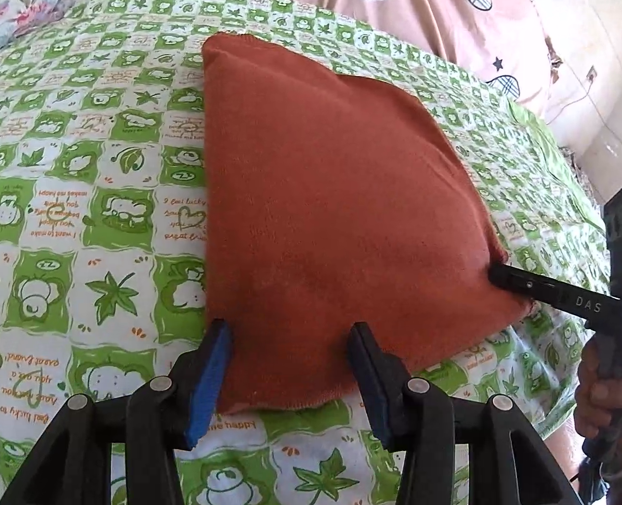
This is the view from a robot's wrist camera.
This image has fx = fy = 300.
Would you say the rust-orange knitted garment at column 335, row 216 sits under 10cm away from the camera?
no
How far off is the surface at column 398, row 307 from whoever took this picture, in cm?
14.1cm
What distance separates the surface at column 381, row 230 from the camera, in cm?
15.8cm
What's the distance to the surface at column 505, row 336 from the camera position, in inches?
7.5in
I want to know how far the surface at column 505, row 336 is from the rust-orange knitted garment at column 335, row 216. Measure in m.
0.169m
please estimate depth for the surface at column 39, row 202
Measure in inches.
4.7in
